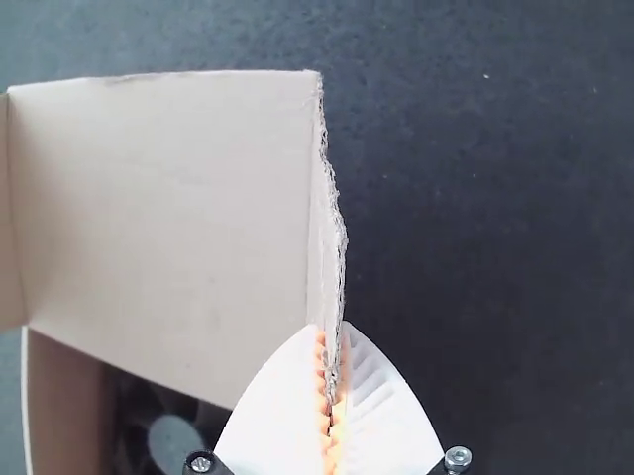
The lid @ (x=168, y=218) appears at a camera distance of 0.193 m.
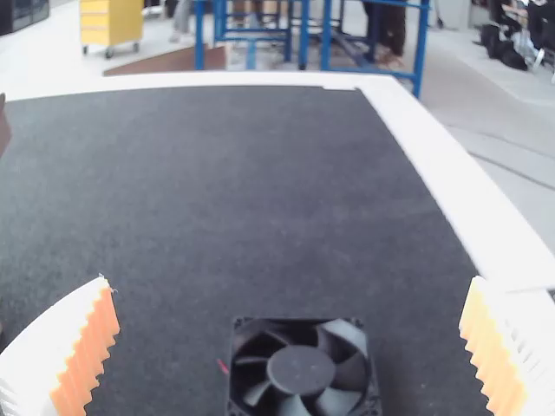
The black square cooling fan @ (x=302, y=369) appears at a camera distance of 0.295 m.
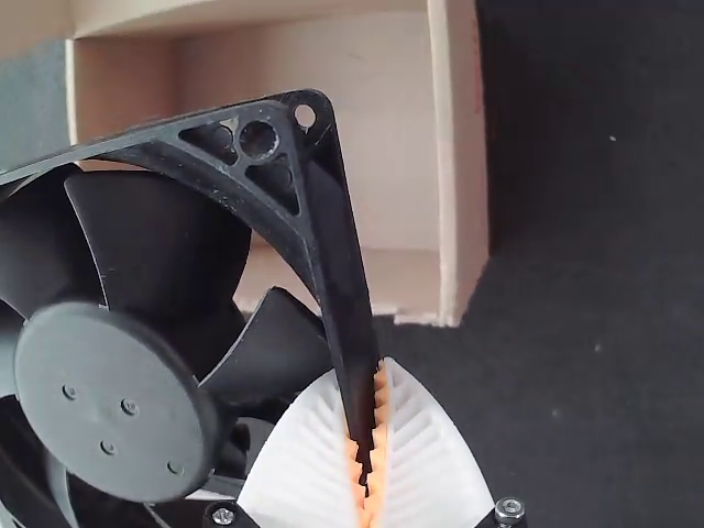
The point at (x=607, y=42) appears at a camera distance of 0.243 m.
